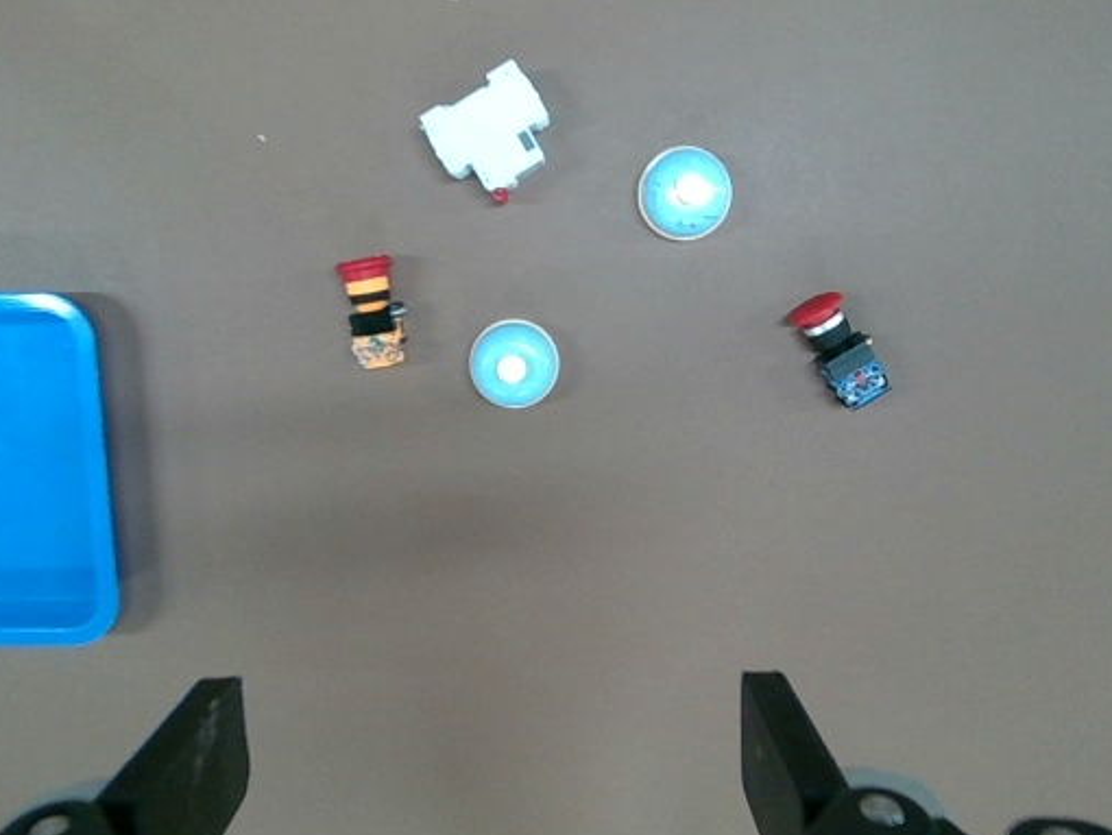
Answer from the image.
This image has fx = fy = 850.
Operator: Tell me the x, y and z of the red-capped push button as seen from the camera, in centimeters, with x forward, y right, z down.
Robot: (57.9, 19.8, -2.0)
